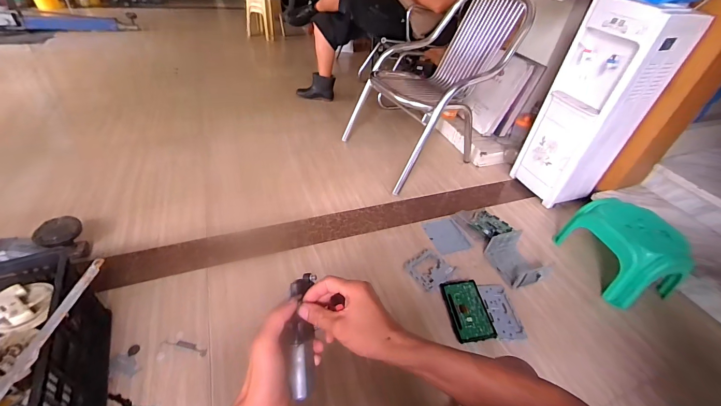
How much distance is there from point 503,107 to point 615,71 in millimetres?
521

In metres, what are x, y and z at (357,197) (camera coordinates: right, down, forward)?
(-0.013, -0.026, 1.429)

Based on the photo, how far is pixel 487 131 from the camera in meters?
1.654

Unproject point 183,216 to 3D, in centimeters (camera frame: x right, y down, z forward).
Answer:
(-70.1, 5.4, 127.9)

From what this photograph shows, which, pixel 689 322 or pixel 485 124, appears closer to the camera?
pixel 689 322

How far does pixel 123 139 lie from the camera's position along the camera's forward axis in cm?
167.6

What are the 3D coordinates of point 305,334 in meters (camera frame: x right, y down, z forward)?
(-0.069, 0.164, 0.405)

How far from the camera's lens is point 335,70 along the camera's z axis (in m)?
2.575

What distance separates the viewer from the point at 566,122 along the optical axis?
4.048ft

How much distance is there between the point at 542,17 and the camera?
1419 millimetres

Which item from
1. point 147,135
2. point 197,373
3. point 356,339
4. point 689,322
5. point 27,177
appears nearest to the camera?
point 356,339

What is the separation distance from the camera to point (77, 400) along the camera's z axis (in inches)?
26.95

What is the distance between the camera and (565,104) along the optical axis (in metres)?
1.228

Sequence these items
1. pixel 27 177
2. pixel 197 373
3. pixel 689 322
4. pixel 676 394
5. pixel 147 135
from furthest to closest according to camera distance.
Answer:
pixel 147 135 > pixel 27 177 > pixel 689 322 > pixel 676 394 > pixel 197 373

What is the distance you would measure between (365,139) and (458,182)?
569 mm

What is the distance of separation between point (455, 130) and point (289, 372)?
1.577m

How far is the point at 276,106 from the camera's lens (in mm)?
2000

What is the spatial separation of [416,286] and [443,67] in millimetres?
1040

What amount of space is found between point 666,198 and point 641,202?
10.1 cm

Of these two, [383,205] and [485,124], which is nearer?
[383,205]

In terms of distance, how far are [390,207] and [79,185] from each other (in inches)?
52.74

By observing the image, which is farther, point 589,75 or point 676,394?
point 589,75

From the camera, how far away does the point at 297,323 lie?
397mm
